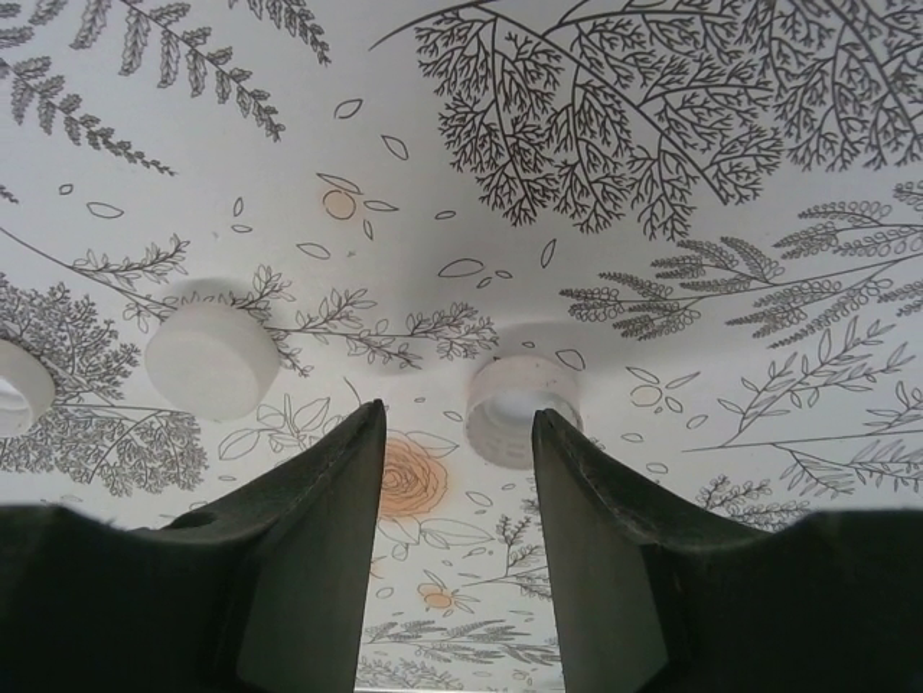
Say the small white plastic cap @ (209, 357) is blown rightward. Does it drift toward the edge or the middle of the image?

The middle.

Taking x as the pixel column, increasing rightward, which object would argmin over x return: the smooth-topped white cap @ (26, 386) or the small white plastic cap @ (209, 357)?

The smooth-topped white cap.

